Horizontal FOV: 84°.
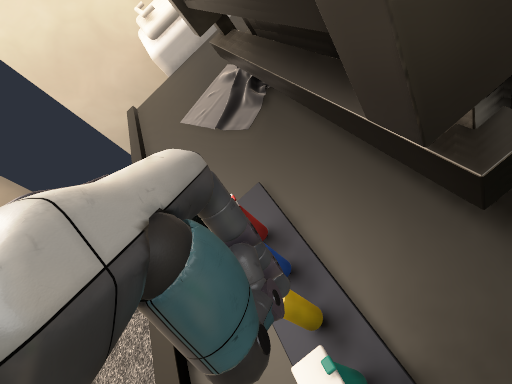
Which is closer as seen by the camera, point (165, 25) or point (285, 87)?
point (285, 87)

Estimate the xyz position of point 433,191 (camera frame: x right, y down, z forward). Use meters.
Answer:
(0.197, -0.001, 0.314)

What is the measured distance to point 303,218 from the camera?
0.396 metres

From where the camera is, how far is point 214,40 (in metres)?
0.752

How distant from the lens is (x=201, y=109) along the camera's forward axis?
80.9 cm

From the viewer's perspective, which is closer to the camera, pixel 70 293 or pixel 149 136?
pixel 70 293

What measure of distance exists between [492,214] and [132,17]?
2.278m

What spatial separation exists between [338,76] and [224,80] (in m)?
0.532

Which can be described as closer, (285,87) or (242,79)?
(285,87)

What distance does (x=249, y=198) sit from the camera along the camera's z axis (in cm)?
46.8

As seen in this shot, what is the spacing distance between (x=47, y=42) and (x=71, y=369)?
2.380 metres

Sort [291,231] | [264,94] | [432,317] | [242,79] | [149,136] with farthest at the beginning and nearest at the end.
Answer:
[149,136]
[242,79]
[264,94]
[291,231]
[432,317]

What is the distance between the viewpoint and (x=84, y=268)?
0.069 metres

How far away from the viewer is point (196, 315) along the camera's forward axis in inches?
3.74

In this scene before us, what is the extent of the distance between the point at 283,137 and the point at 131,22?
1954mm

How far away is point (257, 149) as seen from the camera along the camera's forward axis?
0.548 metres

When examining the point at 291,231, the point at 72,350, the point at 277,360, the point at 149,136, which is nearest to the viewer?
the point at 72,350

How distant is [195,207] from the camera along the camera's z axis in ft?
0.437

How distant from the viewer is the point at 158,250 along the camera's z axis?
0.089 metres

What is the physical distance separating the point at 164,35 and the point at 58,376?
1.300m

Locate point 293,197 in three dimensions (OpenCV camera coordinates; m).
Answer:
(0.057, 0.008, 0.428)

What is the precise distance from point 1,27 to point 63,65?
0.337 m

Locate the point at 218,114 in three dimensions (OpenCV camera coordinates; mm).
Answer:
(-96, -199, 728)
